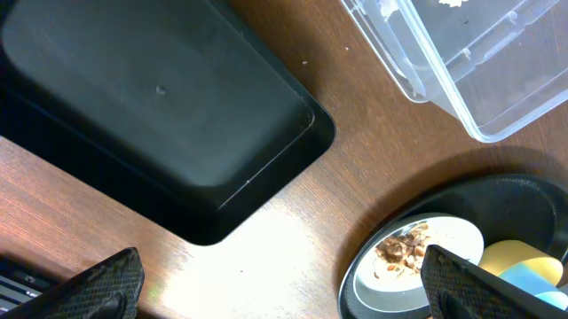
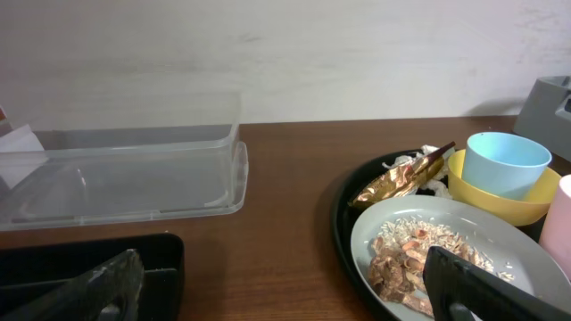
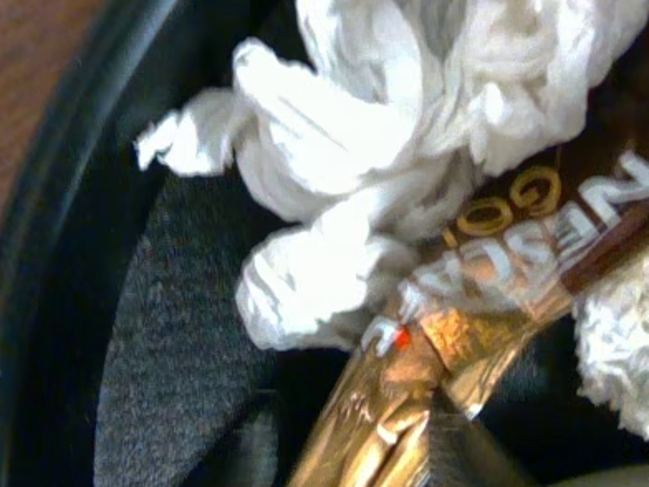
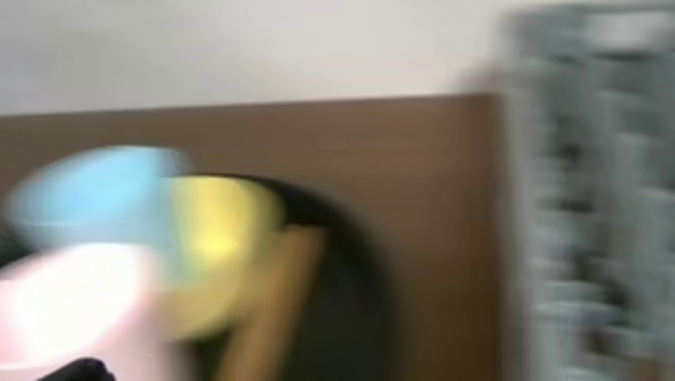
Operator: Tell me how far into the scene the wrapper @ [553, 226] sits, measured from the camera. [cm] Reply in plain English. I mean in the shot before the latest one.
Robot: The wrapper @ [553, 226] appears at a camera distance of 7.4 centimetres.
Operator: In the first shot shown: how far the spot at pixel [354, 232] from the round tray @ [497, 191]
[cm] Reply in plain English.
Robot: A straight line from the spot at pixel [354, 232] to the round tray @ [497, 191] would be 19.4 centimetres long.
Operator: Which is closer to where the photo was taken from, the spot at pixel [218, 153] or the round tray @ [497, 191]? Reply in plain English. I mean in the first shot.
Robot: In the comparison between the spot at pixel [218, 153] and the round tray @ [497, 191], the closer to the camera is the spot at pixel [218, 153].
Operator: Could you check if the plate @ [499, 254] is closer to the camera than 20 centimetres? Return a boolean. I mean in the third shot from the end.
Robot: False
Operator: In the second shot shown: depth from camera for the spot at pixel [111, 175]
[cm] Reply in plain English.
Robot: The range from the camera to the spot at pixel [111, 175] is 36.8 centimetres.
